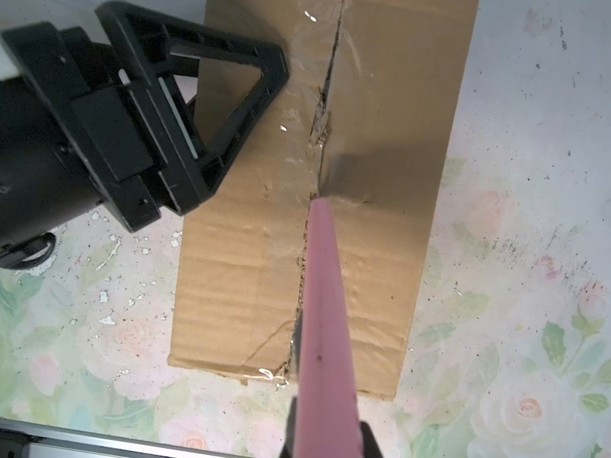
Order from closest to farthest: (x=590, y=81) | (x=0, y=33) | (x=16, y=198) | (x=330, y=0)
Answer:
(x=0, y=33) → (x=16, y=198) → (x=330, y=0) → (x=590, y=81)

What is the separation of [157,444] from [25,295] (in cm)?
20.3

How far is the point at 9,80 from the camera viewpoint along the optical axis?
124 mm

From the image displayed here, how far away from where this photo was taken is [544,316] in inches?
13.27

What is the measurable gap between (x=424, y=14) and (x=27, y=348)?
0.454m

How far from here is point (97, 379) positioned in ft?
1.145

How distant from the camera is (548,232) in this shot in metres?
0.333

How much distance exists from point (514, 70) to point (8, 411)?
633 mm

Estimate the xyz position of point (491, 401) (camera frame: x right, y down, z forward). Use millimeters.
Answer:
(215, 187, 342)

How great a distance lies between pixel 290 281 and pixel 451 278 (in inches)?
9.36

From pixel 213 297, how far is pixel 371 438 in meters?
0.115

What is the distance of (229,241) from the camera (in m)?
0.171

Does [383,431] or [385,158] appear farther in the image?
[383,431]

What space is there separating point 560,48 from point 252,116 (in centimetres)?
35.4

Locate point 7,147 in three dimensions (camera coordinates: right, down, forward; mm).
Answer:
(-101, -25, 119)

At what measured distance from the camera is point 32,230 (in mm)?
134

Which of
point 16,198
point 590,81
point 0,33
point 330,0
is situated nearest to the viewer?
point 0,33

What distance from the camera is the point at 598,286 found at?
13.18 inches

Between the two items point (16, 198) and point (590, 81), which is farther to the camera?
point (590, 81)

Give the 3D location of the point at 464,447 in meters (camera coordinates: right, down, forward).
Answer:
(0.187, 0.240, 0.345)

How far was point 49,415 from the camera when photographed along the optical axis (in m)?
0.352

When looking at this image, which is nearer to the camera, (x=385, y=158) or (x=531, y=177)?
(x=385, y=158)

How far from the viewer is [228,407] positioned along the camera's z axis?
0.348 metres
